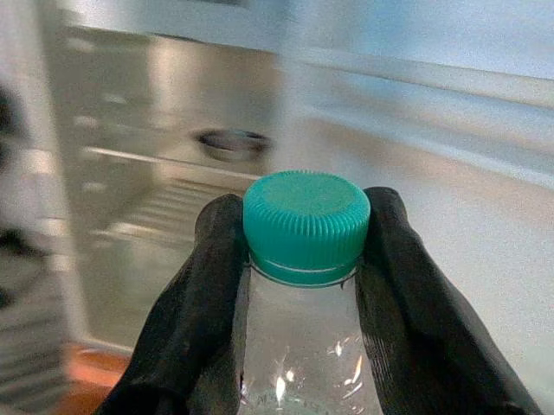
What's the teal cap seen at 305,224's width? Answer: That'd be about 2.7 centimetres.
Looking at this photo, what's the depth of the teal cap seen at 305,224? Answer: Maybe 7.2 centimetres.
